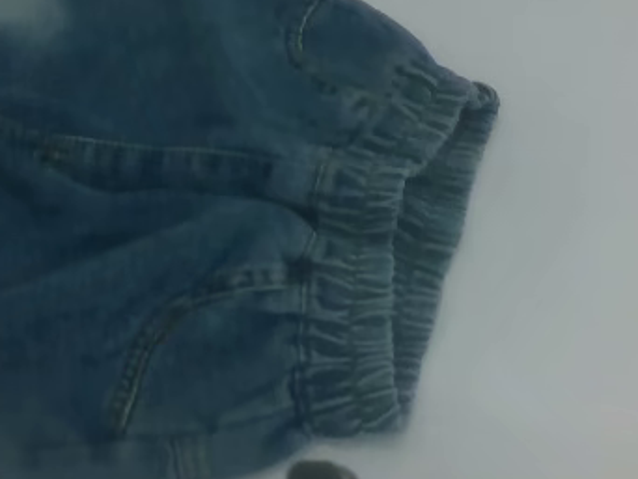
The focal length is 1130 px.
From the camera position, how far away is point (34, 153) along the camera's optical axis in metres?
0.559

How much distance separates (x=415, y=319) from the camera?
519 mm

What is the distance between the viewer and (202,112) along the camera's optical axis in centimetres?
59.3

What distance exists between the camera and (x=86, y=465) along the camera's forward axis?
457 millimetres

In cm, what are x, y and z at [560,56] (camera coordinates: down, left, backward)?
(-10.5, -13.8, -66.7)

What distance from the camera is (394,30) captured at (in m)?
0.637

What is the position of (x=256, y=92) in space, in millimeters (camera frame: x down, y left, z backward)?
(-79, 33, -606)

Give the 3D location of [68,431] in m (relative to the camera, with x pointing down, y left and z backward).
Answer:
(0.080, 0.104, -0.466)

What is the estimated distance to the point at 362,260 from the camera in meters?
0.517

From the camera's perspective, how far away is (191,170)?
55.6cm

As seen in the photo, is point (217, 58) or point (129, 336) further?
point (217, 58)

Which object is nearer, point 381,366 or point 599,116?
point 381,366

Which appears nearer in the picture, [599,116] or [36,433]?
[36,433]

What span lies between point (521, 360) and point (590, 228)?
94mm

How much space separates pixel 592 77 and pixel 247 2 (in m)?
0.200

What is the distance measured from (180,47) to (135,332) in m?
0.200

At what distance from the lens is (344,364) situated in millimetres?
489

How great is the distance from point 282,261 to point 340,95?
0.437 feet

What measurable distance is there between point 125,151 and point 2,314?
0.110m

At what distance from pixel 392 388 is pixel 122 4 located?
0.972ft

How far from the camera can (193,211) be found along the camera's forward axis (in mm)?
532
